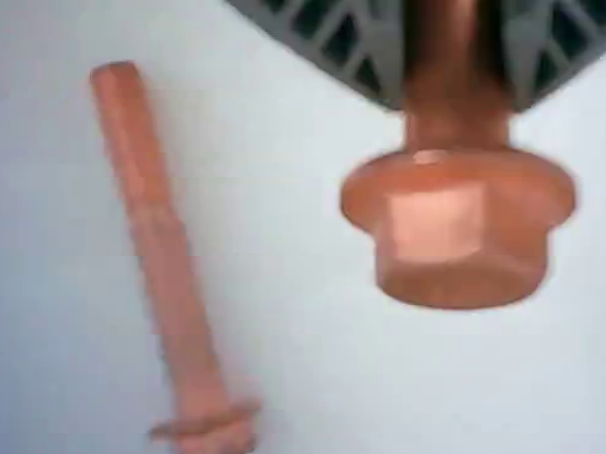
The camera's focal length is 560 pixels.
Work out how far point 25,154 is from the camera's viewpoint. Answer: 7.8 inches
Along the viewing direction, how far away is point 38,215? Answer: 7.8 inches
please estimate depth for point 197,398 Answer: 8.0 inches
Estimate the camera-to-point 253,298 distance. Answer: 8.3 inches
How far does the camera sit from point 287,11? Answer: 2.8 inches
